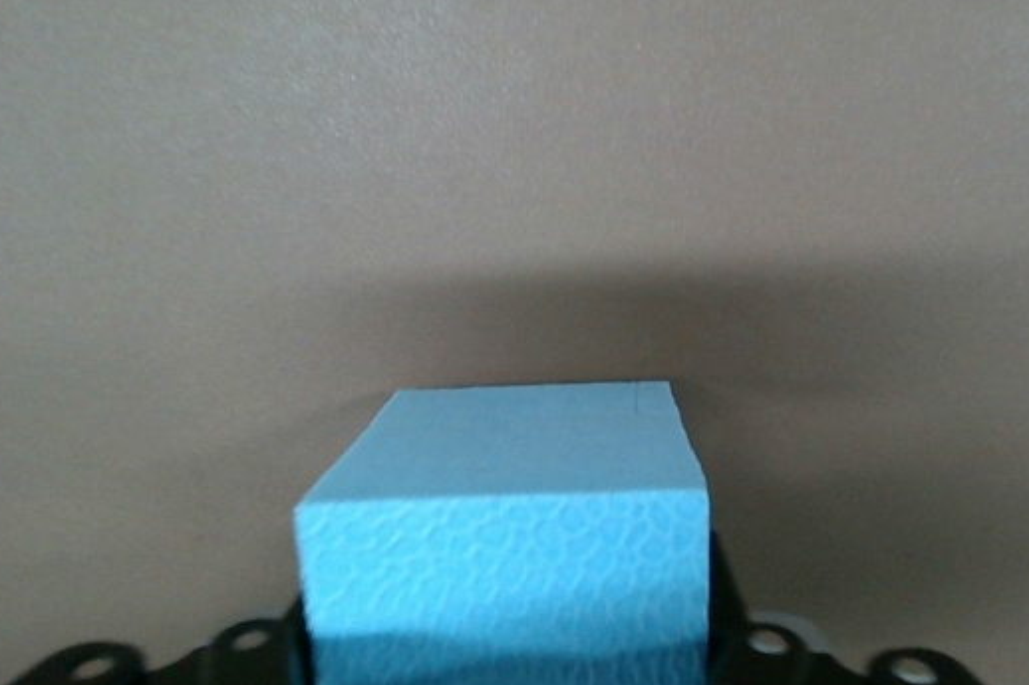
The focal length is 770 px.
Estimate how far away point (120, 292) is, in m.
0.172
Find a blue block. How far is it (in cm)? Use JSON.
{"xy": [505, 570], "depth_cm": 11.5}
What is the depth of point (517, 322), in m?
0.175
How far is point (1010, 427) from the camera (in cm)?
18.1
